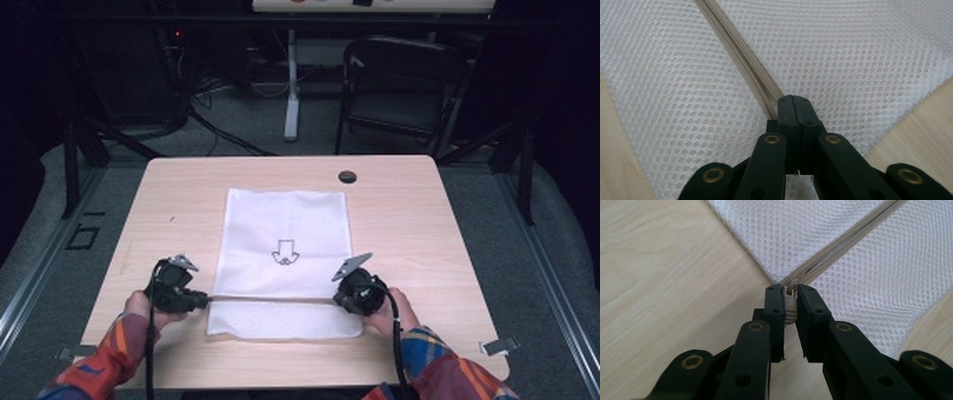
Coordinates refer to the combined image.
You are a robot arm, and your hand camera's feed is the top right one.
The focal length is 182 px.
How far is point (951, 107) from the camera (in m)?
0.116
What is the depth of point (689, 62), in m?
0.118
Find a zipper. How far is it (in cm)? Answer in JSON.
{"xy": [737, 50], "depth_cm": 12.3}
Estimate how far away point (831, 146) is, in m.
0.063
